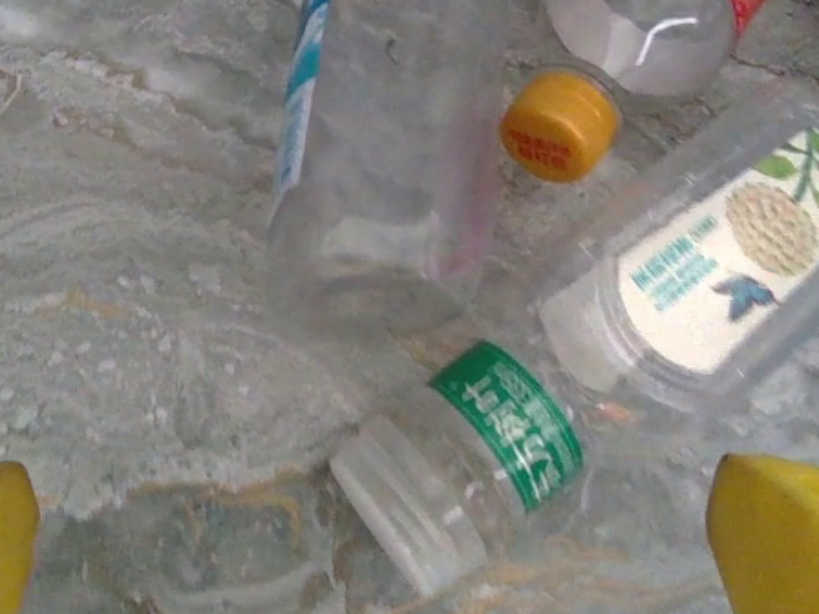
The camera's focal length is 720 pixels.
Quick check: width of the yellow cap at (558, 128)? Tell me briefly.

The width of the yellow cap at (558, 128) is 30 millimeters.

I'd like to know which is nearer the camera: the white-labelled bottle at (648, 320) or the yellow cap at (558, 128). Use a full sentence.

Comparing the white-labelled bottle at (648, 320) with the yellow cap at (558, 128), the nearer to the camera is the white-labelled bottle.

